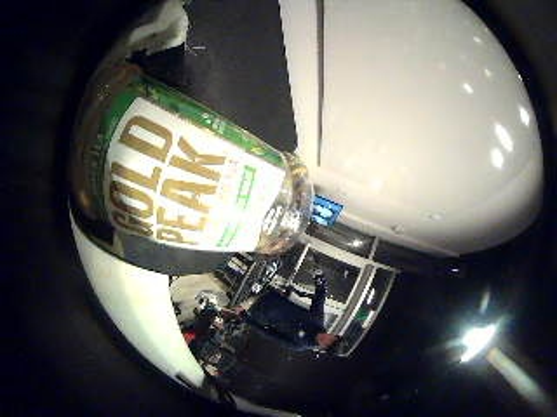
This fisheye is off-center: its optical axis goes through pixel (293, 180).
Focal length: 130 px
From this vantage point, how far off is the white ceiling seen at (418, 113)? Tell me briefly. 0.410 metres from the camera.
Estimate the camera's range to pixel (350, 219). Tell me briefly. Somewhere near 1.720 metres.
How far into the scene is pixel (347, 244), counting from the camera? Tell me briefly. Pixel (347, 244) sits about 2.094 metres away.
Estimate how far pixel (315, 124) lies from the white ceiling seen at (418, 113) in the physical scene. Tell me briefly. 0.529 metres
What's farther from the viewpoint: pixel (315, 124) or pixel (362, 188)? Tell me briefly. That would be pixel (362, 188).
